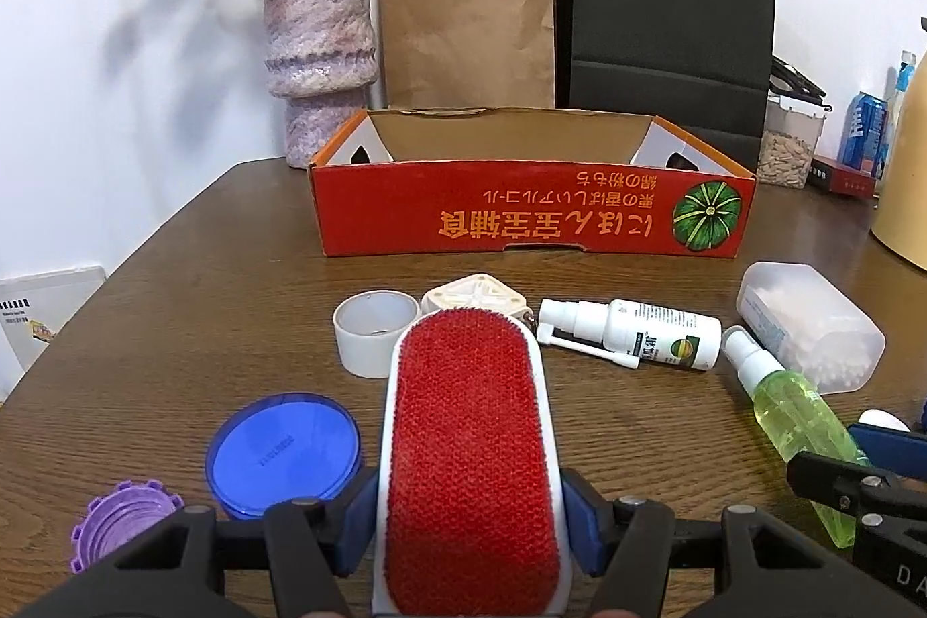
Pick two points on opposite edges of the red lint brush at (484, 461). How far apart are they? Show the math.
Actual size ≈ 5.1 cm
Edge pixels: (380, 459), (558, 464)
Size in the image = √((558 − 380)² + (464 − 459)²) = 178 px
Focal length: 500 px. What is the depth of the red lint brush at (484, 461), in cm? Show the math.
Depth = focal length × actual size / size in the image = 500 × 5.1 / 178 = 14.3 cm
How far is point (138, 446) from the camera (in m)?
0.205
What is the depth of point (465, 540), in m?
0.123
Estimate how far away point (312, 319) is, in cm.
28.9
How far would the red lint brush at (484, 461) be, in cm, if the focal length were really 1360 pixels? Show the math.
Depth = focal length × actual size / size in the image = 1360 × 5.1 / 178 = 39.0 cm
